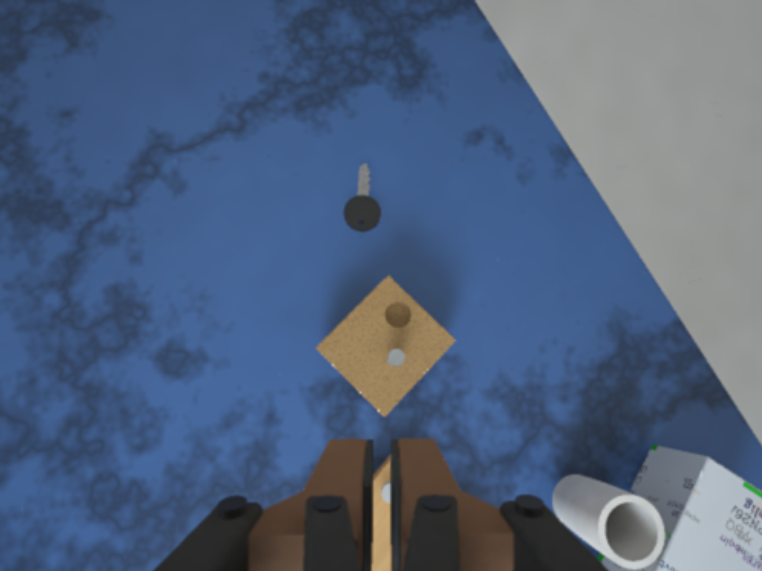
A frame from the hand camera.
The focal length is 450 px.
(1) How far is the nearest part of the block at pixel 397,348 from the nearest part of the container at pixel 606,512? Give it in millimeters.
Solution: 111
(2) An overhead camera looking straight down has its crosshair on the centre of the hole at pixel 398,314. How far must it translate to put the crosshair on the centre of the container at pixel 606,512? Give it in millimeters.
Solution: 164
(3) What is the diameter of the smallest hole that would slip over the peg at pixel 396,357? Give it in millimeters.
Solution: 9
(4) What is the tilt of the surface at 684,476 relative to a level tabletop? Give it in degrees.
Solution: 90
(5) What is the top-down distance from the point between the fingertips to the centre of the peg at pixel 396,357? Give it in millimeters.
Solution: 40
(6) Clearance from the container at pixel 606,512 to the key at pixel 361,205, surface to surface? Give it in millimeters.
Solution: 207
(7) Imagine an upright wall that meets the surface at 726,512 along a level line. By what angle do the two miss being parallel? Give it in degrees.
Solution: 90
